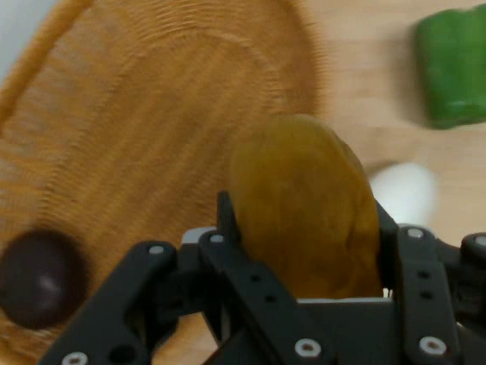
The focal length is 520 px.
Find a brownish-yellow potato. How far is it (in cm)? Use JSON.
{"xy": [301, 192], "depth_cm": 15.4}
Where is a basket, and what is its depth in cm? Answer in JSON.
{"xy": [102, 142], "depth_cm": 47.8}
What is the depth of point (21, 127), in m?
0.465
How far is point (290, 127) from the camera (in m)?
0.171
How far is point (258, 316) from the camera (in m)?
0.103
